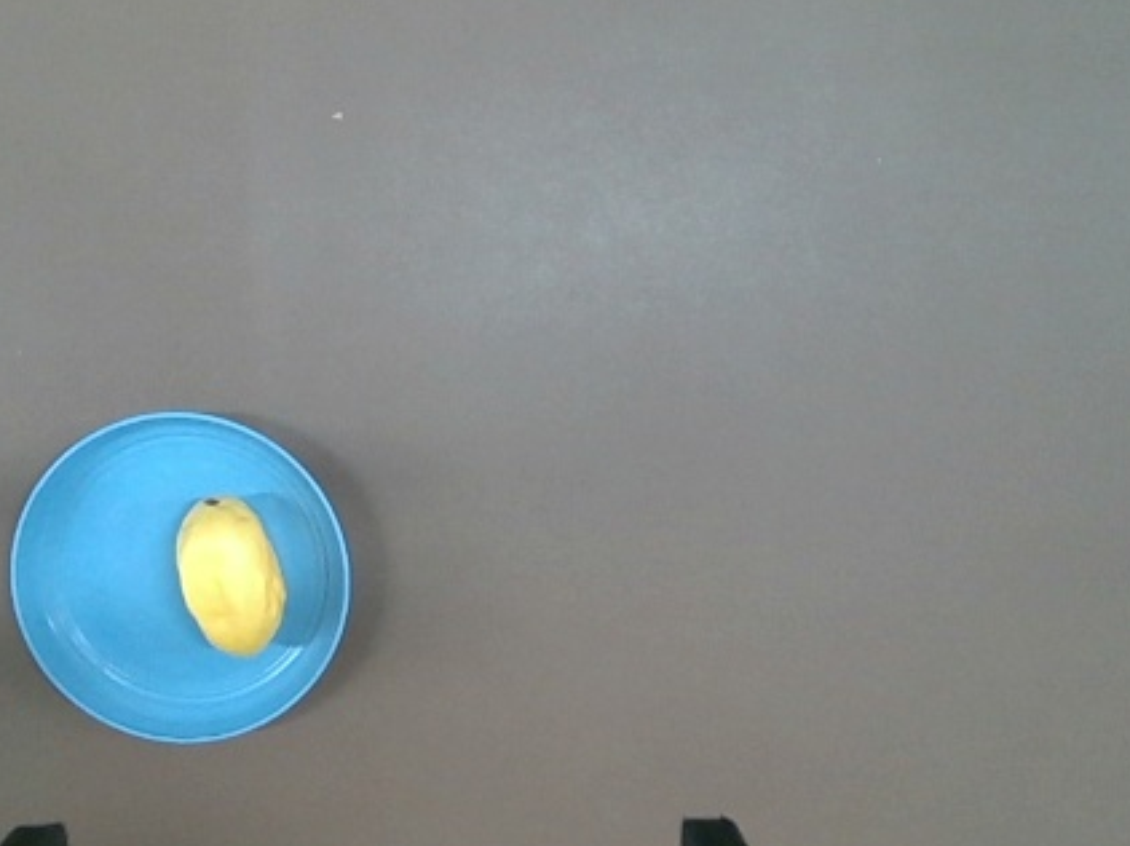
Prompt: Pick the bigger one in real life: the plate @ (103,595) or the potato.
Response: the plate

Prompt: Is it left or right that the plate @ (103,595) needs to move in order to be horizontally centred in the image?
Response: right

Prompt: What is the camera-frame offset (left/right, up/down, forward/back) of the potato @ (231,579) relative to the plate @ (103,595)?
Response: 0.089 m to the right / 0.016 m up / 0.059 m back

